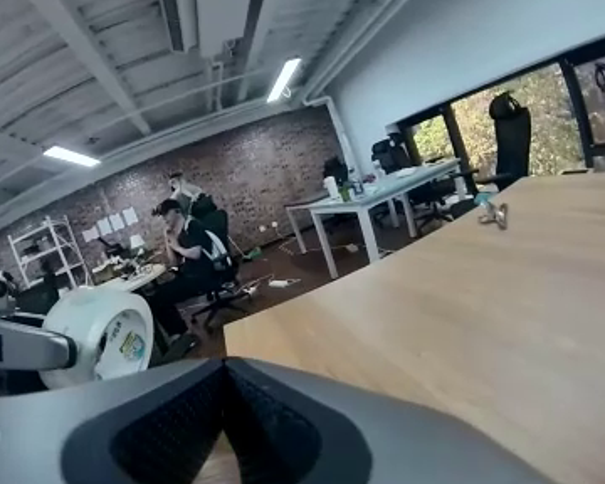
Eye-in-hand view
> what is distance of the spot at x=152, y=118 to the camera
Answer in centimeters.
Depth: 316.7 centimeters.
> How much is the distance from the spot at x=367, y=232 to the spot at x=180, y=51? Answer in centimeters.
Approximately 228.8 centimeters.
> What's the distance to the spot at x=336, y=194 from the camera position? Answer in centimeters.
Roughly 211.4 centimeters.
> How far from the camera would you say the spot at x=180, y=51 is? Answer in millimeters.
Close to 1843 millimeters.
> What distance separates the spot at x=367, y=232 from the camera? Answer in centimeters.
Around 174.6 centimeters.
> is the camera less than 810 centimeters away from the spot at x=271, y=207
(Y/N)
Y
